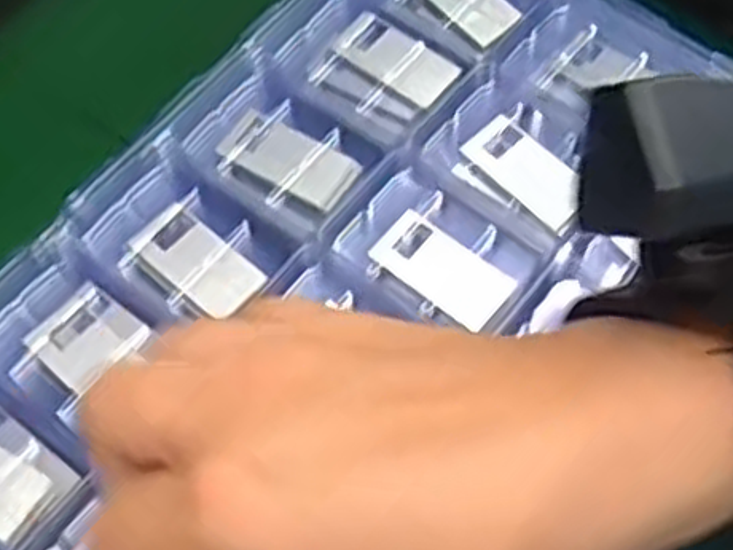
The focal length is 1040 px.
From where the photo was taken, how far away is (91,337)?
0.323 m

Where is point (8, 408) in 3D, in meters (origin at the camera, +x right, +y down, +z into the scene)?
(-0.106, 0.040, 0.312)

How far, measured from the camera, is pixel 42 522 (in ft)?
0.969

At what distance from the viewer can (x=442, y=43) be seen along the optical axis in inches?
14.84

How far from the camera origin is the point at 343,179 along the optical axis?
13.90 inches

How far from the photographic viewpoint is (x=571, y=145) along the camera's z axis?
355 mm

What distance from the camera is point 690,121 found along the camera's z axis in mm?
187

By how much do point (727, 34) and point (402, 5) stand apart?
219 millimetres

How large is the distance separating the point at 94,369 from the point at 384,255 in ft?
0.317

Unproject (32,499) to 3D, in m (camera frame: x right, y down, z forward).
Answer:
(-0.096, 0.065, 0.299)

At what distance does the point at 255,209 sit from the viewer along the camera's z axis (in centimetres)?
34.8

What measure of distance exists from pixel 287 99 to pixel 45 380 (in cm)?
12.6

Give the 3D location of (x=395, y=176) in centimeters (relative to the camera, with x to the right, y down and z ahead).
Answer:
(1.0, -3.2, 34.5)

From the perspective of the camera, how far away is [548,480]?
19.2 centimetres

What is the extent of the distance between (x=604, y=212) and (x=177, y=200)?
186 mm

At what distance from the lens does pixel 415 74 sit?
14.61 inches
